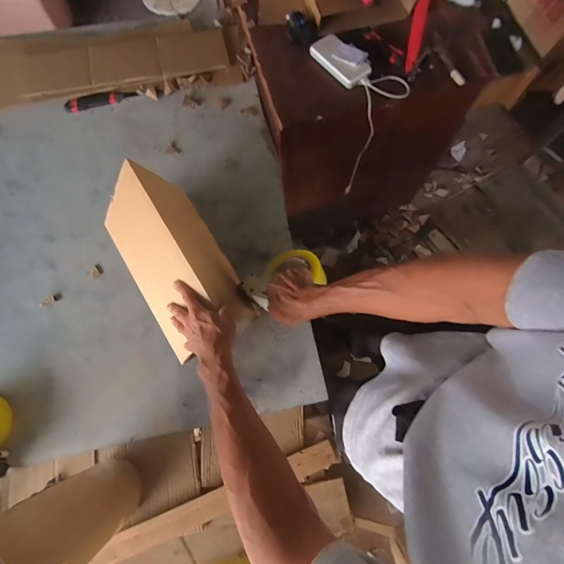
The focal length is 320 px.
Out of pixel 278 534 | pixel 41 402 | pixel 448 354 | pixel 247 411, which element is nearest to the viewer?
pixel 278 534

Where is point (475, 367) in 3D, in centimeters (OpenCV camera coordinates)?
(22.2, 9.9, 36.6)

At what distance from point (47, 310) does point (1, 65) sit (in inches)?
28.76

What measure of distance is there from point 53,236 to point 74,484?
55.8 centimetres

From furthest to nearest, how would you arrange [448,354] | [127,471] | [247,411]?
1. [127,471]
2. [448,354]
3. [247,411]

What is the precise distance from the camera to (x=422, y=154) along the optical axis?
1.401 metres

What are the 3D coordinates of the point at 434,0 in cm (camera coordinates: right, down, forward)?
(44.7, -82.3, 93.4)

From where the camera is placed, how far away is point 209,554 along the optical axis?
604 mm

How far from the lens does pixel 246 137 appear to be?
86.2 centimetres

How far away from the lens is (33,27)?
174.1 cm

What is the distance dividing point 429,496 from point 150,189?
2.101 feet

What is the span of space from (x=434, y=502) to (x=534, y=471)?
98mm

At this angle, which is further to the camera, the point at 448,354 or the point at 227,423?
the point at 448,354

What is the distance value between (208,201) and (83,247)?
320 millimetres

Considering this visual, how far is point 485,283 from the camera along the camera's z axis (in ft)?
1.052

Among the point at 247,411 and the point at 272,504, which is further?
the point at 247,411

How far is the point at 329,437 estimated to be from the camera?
0.651 metres

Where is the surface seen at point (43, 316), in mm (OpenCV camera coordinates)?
(-533, 77, 715)

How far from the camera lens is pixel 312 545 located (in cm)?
29.4

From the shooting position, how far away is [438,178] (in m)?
1.677

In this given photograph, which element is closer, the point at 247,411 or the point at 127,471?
the point at 247,411

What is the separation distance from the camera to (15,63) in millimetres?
888

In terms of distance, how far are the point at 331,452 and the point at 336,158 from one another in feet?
2.700
